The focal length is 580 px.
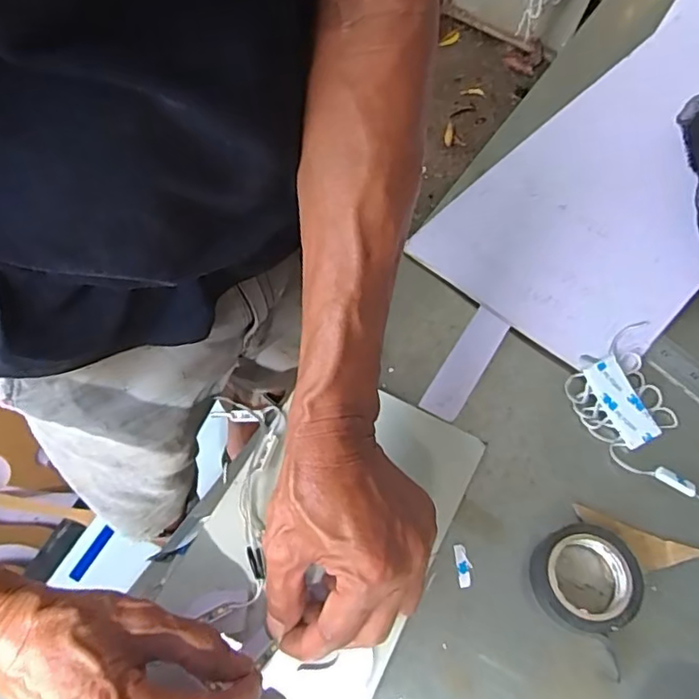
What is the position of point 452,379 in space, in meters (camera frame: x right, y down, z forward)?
(0.077, 0.022, 0.427)

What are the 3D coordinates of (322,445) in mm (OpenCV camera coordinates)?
(-14, 51, 306)

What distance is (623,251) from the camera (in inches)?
18.94

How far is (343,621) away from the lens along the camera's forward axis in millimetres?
291

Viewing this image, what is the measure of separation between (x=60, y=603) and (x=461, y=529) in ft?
0.77

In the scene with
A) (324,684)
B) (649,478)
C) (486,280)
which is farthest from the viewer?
(486,280)

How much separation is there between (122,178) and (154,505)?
47.0 cm

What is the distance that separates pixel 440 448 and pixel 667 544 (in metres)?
0.15

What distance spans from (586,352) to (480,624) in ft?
0.69

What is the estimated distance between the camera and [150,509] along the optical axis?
0.66 m

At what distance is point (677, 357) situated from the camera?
43.6 centimetres

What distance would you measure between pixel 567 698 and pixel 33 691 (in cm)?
28.0

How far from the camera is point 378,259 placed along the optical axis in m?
0.32

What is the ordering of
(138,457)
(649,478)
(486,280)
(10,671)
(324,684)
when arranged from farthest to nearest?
(138,457)
(486,280)
(649,478)
(324,684)
(10,671)

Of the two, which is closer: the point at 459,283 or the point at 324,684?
the point at 324,684

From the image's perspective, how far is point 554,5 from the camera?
1725mm

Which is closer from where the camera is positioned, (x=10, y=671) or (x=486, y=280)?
(x=10, y=671)

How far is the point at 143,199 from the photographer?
295 millimetres

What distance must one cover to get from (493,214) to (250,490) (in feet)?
1.01

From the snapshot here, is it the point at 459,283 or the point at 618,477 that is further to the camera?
the point at 459,283

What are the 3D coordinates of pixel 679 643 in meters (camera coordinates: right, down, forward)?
(0.195, 0.174, 0.342)

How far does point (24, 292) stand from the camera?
0.36m

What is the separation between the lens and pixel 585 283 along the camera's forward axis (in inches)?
18.34
